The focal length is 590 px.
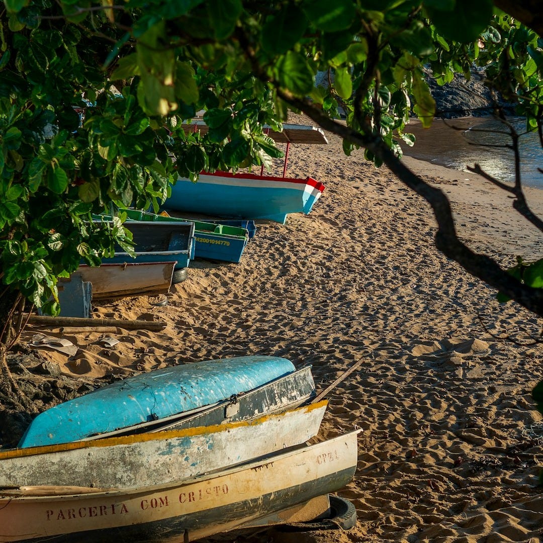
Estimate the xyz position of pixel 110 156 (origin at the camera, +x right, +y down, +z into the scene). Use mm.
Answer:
(-641, -459, 2336)

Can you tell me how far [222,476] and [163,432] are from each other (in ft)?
1.58

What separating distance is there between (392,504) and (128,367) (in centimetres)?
336

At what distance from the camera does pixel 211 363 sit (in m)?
5.24

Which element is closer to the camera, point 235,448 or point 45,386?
point 235,448

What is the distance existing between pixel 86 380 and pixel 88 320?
153cm

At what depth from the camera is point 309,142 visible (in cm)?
1202

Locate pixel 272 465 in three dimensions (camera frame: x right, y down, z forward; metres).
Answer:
(0.01, 1.33, 4.03)

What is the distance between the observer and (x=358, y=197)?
14.9m

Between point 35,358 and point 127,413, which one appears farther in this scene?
point 35,358

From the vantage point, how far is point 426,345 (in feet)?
24.4

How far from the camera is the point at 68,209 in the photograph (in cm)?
353

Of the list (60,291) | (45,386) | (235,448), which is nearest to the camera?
(235,448)

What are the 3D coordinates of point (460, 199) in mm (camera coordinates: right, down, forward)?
(5283, -2005, 16438)

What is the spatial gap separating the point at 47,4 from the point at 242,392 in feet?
10.2

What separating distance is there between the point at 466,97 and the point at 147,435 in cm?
3839

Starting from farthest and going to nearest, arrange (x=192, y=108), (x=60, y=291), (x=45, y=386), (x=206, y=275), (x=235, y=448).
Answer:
(x=206, y=275) → (x=60, y=291) → (x=45, y=386) → (x=235, y=448) → (x=192, y=108)

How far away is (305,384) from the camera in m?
5.46

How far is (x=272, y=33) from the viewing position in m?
1.29

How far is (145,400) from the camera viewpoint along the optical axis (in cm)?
431

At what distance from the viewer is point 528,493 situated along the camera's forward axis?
14.8 feet

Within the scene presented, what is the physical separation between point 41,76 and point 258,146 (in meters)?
1.21

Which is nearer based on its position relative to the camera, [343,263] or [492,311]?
[492,311]
